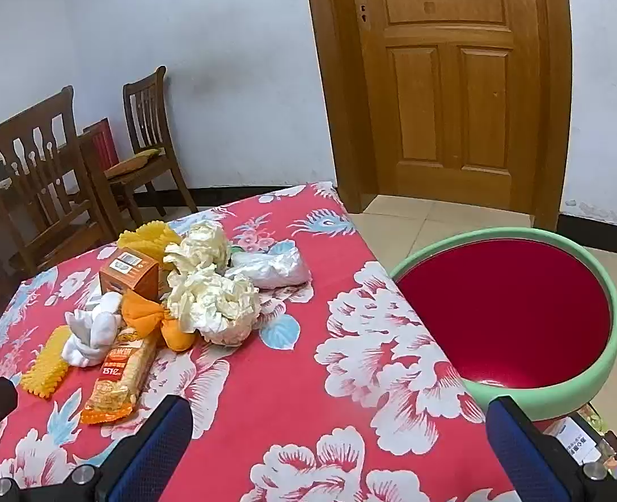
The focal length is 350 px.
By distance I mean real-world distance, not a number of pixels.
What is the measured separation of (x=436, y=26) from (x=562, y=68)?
552 millimetres

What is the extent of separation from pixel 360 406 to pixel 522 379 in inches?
14.23

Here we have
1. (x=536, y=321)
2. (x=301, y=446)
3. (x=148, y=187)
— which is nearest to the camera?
(x=301, y=446)

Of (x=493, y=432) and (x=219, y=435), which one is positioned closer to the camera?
(x=493, y=432)

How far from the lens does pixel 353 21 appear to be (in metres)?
1.29

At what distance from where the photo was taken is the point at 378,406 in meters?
0.19

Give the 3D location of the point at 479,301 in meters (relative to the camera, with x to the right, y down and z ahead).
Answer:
(0.218, 0.060, 0.406)

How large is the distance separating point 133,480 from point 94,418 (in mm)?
197

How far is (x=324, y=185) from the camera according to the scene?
0.52m

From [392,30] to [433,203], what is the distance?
84.3cm

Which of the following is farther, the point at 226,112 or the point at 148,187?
the point at 148,187

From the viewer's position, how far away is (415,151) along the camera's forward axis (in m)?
1.54

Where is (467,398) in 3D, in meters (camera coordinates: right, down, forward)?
(0.095, 0.087, 0.180)

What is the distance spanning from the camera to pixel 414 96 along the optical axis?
1.40 meters

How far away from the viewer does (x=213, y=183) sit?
198.1 centimetres

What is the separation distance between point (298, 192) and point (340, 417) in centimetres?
36.7

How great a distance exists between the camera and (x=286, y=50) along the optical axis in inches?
53.39

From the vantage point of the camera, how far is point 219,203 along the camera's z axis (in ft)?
6.69

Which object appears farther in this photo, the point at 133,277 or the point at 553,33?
the point at 553,33

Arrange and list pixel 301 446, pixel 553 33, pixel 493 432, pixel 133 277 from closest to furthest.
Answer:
pixel 493 432 → pixel 301 446 → pixel 133 277 → pixel 553 33

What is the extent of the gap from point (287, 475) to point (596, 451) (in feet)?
1.49

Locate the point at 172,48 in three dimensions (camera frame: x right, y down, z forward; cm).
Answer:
(-76.4, -113.2, 158.8)

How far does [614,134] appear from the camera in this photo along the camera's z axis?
0.85 m
